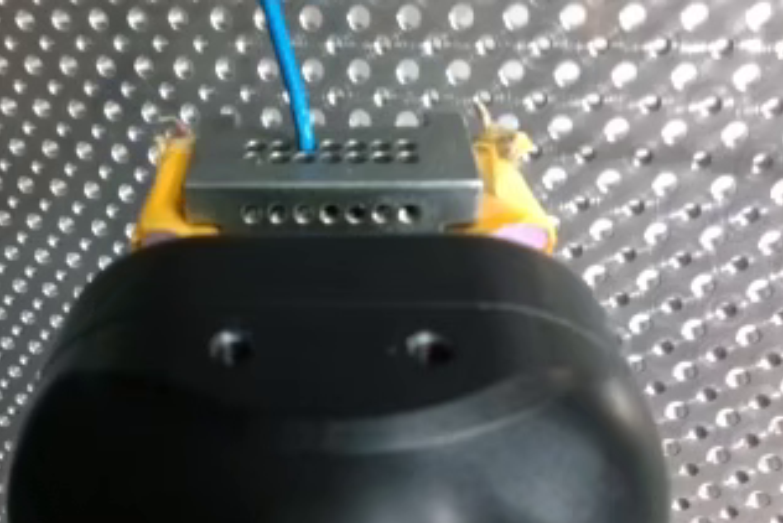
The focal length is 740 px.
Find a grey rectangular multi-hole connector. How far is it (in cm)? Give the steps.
Position in the image: (387, 179)
Edges: (189, 173), (479, 173)
Span in the image = 479 - 189 = 290 px
Physical span ~ 4.7 cm
Depth = focal length * physical span / span in the image = 740 * 4.7 / 290 = 12.0 cm
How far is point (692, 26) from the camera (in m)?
0.258
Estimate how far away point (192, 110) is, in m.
0.338
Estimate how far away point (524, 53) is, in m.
0.280
